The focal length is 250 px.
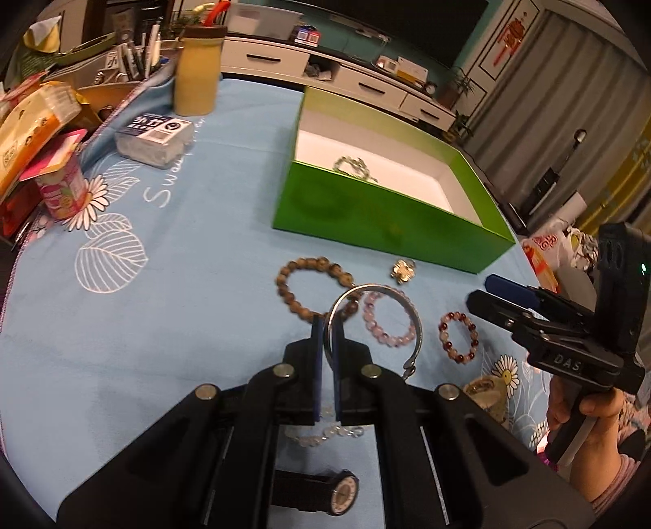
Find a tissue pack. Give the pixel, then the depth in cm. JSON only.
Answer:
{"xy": [155, 136], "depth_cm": 18.9}

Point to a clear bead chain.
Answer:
(325,435)

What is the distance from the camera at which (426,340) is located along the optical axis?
206mm

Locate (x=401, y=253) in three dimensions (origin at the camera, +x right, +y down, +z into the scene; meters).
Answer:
(0.078, -0.005, 0.250)

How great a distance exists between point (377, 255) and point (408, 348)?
9.5cm

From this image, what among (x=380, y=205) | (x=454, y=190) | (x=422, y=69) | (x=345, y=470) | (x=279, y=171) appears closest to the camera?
(x=345, y=470)

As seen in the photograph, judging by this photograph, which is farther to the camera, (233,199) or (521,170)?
(521,170)

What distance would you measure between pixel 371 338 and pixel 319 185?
0.125 metres

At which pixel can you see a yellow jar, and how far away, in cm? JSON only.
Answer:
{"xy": [198, 69], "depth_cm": 22.9}

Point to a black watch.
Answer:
(326, 490)

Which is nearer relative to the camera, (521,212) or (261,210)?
(261,210)

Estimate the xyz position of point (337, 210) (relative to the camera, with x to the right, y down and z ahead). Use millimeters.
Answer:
(9, -38, 201)

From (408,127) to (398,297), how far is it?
29.7 centimetres

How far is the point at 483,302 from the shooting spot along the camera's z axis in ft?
0.491

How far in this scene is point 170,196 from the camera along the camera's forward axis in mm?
195

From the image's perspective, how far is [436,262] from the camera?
266mm

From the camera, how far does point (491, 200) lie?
0.282 m

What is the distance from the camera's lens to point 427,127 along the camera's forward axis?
2011mm

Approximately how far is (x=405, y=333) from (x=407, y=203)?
11.0cm

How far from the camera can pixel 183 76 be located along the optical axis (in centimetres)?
22.8

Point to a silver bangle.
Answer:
[411, 313]

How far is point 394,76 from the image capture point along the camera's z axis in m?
1.511
